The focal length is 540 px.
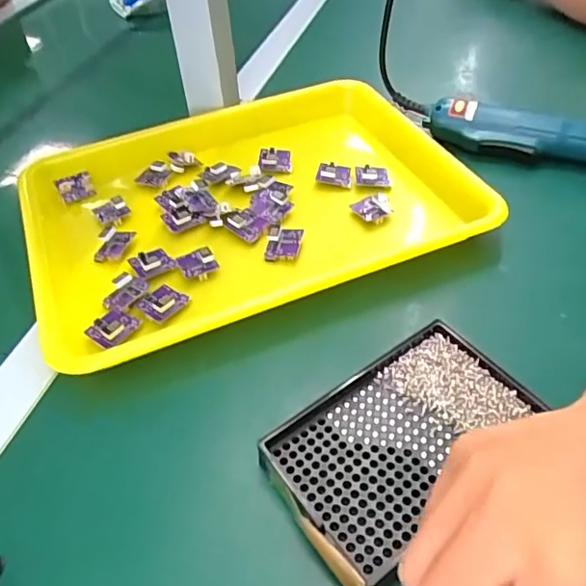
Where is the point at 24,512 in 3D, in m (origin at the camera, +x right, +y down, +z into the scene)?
(-0.139, 0.114, 0.282)

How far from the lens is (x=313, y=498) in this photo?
27.3 centimetres

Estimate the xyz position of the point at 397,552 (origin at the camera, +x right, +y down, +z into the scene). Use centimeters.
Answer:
(4.9, 12.1, 25.3)

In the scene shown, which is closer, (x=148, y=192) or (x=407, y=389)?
(x=407, y=389)

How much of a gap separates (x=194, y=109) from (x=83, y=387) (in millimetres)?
303

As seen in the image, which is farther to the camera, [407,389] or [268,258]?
[268,258]

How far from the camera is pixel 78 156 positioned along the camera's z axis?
1.533 feet

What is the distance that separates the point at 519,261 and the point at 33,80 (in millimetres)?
802

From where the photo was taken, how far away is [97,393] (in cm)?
32.0

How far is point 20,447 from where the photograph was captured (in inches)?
11.69

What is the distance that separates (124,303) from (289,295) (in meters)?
0.115

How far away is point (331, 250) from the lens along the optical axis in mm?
411

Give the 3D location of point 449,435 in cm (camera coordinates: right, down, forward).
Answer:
(8.4, 7.7, 29.3)

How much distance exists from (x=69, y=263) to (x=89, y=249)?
0.019 meters

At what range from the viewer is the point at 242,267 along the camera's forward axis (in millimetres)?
401

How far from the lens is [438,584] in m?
0.186

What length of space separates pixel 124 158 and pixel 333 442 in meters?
0.317

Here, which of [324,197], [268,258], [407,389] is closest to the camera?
[407,389]

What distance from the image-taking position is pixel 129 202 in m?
0.454

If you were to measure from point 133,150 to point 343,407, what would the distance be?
301mm

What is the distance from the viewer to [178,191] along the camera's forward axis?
17.24 inches

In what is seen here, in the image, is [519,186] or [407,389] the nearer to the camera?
[407,389]

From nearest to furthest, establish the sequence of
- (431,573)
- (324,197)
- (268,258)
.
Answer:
(431,573) → (268,258) → (324,197)
